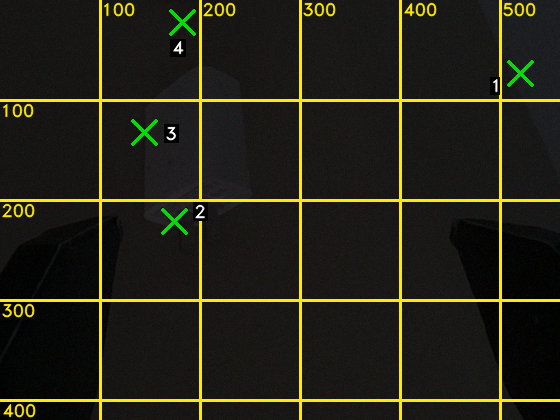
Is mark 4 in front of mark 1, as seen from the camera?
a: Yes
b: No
a
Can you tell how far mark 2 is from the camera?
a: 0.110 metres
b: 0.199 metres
b
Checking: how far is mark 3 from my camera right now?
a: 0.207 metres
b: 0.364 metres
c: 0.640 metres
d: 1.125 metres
a
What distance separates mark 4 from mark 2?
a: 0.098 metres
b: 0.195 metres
a
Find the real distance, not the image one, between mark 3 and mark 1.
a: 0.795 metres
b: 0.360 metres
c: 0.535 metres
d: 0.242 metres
c
